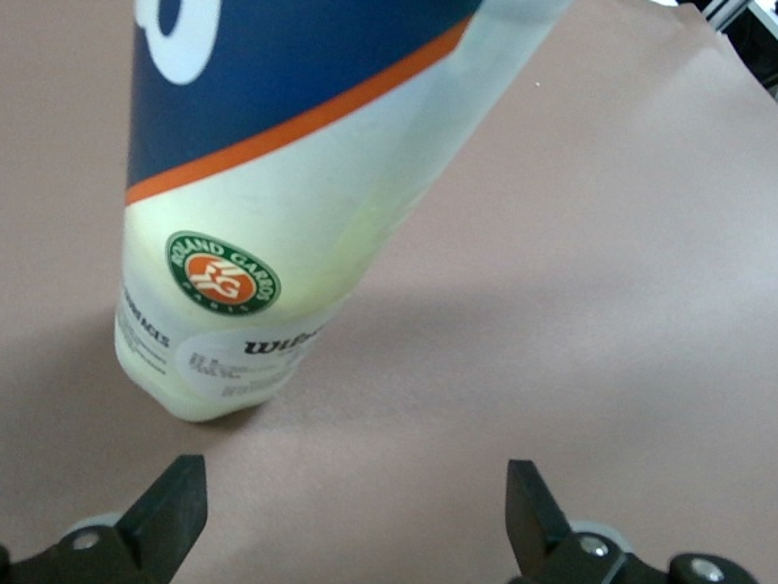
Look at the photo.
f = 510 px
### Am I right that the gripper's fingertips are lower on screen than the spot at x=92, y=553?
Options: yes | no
no

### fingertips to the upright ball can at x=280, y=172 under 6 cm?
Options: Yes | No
No

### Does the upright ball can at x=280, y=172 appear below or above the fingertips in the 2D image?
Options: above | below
above

